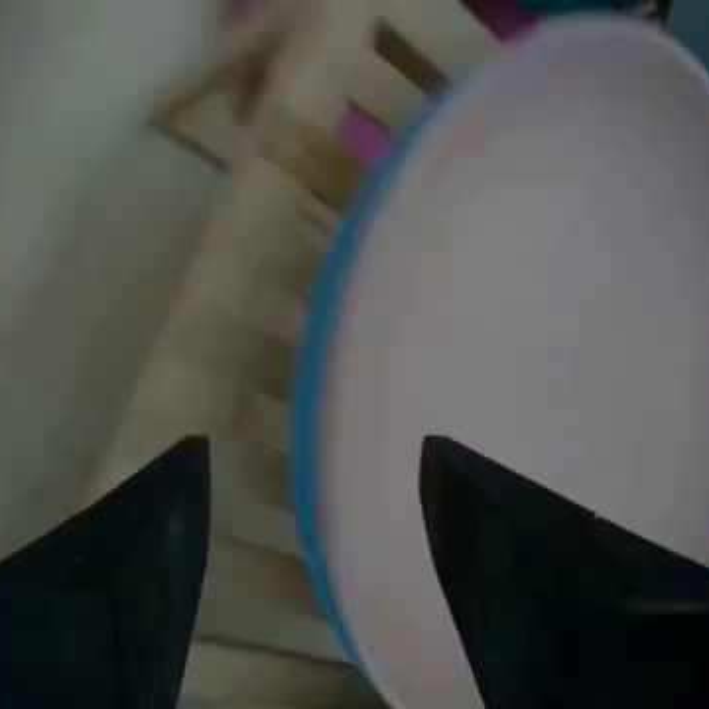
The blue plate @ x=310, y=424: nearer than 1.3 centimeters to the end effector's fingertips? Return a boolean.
false

